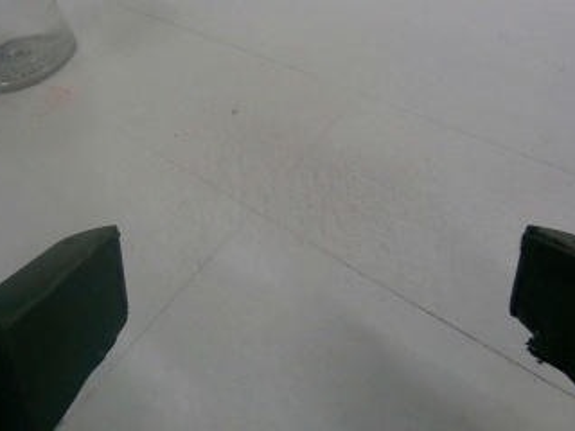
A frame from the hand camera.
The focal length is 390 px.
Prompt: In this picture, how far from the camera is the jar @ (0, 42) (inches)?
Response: approximately 9.1 inches

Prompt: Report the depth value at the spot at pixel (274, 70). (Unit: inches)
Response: approximately 9.3 inches

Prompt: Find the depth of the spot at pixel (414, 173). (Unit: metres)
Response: approximately 0.186 metres

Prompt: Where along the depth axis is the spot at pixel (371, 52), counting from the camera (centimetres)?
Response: approximately 24.0 centimetres

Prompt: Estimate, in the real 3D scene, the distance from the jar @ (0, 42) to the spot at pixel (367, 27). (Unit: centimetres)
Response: approximately 22.7 centimetres

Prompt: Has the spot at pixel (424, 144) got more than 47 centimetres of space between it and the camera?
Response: no

